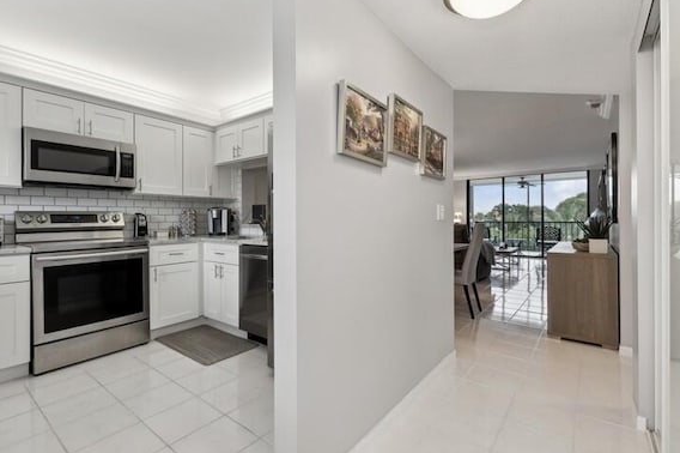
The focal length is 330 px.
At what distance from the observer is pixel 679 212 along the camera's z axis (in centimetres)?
109

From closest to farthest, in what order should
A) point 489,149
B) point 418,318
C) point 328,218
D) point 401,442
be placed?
point 328,218 < point 401,442 < point 418,318 < point 489,149

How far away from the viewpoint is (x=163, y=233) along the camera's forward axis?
364cm

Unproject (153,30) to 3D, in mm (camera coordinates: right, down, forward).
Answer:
(-1265, -1328, 2258)

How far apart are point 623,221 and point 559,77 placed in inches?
58.1

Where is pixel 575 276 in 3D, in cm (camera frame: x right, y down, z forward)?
(220, 47, 314)

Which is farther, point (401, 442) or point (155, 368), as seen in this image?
point (155, 368)

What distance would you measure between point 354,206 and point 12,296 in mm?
2511

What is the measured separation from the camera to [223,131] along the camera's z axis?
12.2 feet

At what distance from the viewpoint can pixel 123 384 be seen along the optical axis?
88.3 inches

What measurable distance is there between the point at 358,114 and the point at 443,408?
176 cm

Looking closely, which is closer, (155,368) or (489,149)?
(155,368)

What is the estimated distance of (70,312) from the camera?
2.53 metres

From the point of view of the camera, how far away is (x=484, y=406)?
6.64ft

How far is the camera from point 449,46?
2016 mm

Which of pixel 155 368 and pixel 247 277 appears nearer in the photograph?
pixel 155 368

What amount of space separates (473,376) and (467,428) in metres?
0.66

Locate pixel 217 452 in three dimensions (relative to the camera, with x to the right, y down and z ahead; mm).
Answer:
(-595, 1095, 1595)

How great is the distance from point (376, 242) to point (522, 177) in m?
9.57

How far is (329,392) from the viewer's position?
4.63ft

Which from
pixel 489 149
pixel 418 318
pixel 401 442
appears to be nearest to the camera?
pixel 401 442

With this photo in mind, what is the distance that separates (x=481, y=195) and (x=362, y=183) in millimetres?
10020

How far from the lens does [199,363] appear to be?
2586mm
